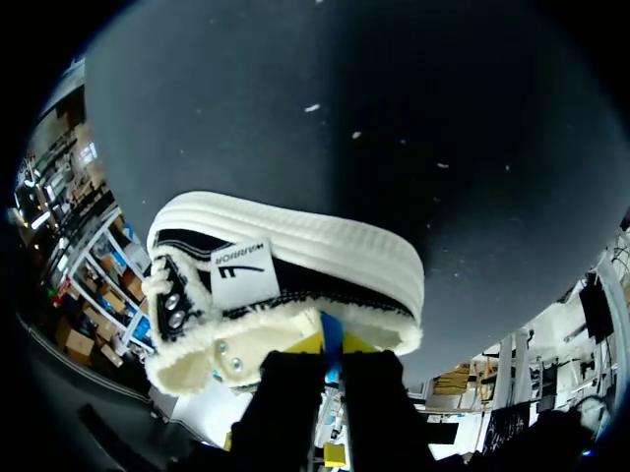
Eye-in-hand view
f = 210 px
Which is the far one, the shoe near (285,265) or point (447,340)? point (447,340)
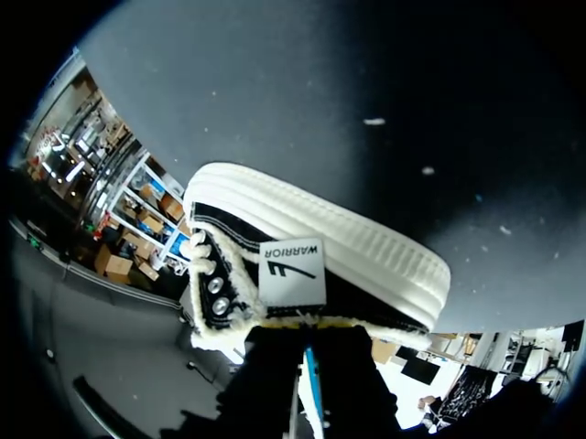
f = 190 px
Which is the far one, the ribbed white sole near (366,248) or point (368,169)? ribbed white sole near (366,248)
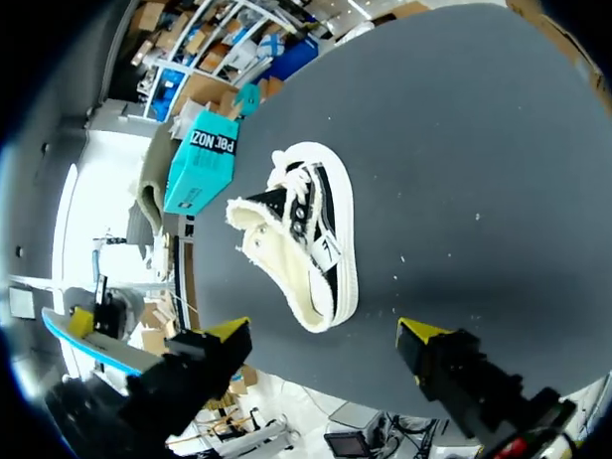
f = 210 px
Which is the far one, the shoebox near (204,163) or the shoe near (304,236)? shoebox
